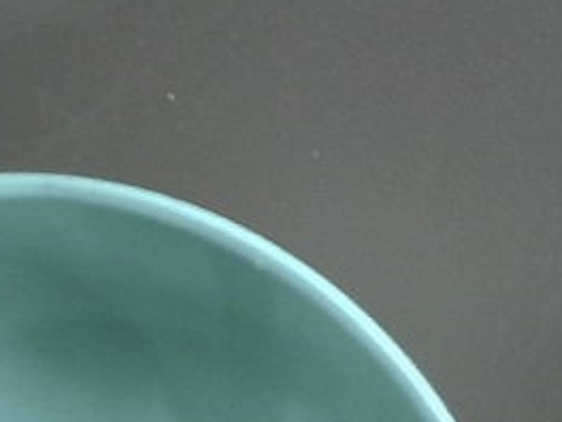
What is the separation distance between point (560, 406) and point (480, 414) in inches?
0.57

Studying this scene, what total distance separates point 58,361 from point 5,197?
1.35 inches

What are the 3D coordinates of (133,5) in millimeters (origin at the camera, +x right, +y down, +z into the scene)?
(-28, -39, 183)

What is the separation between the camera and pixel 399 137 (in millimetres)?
179

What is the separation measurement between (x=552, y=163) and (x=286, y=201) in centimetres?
4.9

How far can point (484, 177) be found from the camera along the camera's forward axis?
17.8 cm

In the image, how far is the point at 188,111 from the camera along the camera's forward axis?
0.602 ft

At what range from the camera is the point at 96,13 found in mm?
184

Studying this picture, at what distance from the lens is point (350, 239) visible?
0.598 feet

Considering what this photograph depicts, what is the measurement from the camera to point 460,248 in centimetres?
18.0

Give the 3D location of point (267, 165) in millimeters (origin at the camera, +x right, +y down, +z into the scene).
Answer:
(-3, -9, 183)

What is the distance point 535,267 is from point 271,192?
1.96 inches

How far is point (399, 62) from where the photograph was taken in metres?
0.178

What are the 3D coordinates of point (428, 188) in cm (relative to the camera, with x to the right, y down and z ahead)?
(2.7, -0.4, 18.0)

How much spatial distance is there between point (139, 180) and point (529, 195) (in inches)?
2.83

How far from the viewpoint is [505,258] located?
17.9 cm

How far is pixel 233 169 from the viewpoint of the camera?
7.22 inches

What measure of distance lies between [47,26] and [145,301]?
0.055m
